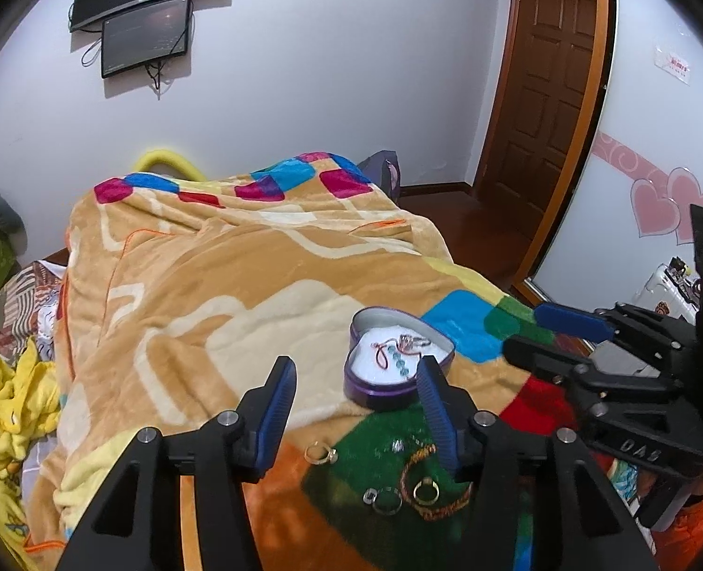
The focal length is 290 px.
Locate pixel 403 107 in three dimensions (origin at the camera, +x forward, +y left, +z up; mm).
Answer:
(1462, -304, 1060)

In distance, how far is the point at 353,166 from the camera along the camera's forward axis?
2.472ft

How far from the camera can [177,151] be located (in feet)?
3.485

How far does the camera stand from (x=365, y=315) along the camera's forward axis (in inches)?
11.25

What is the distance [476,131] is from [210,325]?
2.249m

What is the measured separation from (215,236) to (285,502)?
1.093 feet

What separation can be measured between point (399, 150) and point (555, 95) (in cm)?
112.5

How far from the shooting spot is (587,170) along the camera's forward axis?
0.769 m

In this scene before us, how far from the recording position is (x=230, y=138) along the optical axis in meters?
1.161

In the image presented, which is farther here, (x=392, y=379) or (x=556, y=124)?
(x=556, y=124)

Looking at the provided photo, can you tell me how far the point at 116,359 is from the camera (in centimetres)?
23.8

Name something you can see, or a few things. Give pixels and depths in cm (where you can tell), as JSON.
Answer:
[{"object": "silver ring", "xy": [386, 499]}, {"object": "purple heart-shaped tin", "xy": [385, 395], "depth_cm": 21.2}, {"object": "braided orange bracelet", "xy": [449, 512]}, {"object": "wooden door", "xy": [549, 106], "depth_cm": 121.7}, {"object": "patchwork blanket", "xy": [216, 289], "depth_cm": 30.7}, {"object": "gold ring", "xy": [320, 454]}]

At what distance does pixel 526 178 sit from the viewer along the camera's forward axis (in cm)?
159.1

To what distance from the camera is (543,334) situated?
311 millimetres

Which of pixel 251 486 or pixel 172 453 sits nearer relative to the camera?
pixel 172 453

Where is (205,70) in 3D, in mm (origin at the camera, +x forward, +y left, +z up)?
(875, 642, 944)

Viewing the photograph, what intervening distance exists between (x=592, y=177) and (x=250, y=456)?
4.158 feet

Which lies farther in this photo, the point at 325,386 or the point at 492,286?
the point at 492,286
